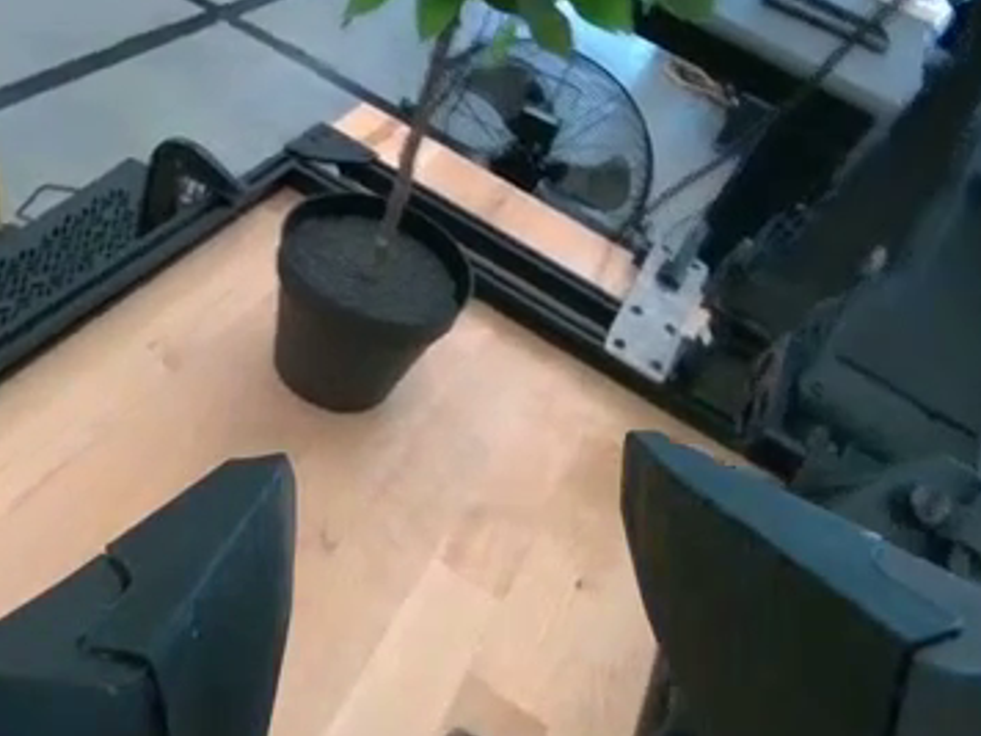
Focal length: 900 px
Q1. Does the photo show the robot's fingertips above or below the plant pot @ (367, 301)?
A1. The robot's fingertips appear below the plant pot @ (367, 301) in the photo.

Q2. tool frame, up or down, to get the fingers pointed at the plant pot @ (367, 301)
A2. It's down.

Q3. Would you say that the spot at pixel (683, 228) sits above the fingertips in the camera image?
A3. Yes.

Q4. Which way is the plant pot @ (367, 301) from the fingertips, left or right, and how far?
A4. That's 1.2 centimeters left.

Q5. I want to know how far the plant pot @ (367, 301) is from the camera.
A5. I'd say 50.4 centimeters.

